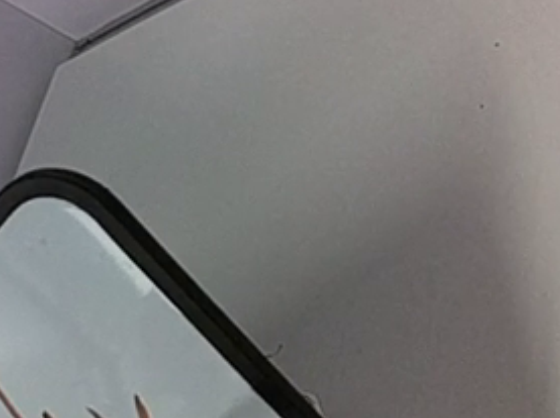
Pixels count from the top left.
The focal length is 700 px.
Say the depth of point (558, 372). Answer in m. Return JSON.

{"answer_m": 0.239}

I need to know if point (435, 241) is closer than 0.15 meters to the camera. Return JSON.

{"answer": false}

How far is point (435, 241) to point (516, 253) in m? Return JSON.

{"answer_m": 0.042}

